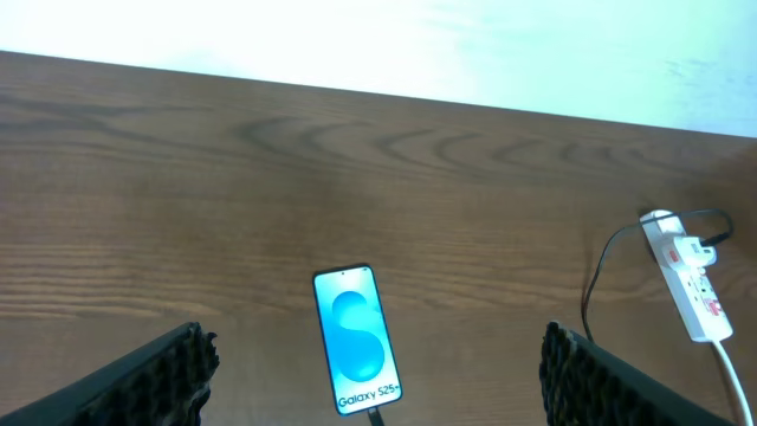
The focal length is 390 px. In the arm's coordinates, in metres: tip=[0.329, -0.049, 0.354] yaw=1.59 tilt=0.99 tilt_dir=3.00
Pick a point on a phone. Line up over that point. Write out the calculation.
Phone: at (367, 388)
Spot straight below the gripper: (296, 407)
Gap right in the picture ≈ 0.074 m
Gap up in the picture ≈ 0.021 m
Picture right, in the arm's axes = (cos(yaw), sin(yaw)) = (cos(1.59), sin(1.59)) = (-0.019, 1.000)
Picture up, in the arm's axes = (-sin(yaw), cos(yaw)) = (-1.000, -0.019)
Move = gap right × picture right + gap up × picture up = 0.074 × (-0.019, 1.000) + 0.021 × (-1.000, -0.019) = (-0.022, 0.074) m
Goal = tip + move = (0.329, -0.049) + (-0.022, 0.074) = (0.307, 0.025) m
Length of the move = √((-0.022)² + 0.074²) = 0.077 m
Already lined up (within 0.02 m)? 0.077 ≥ 0.02, so no
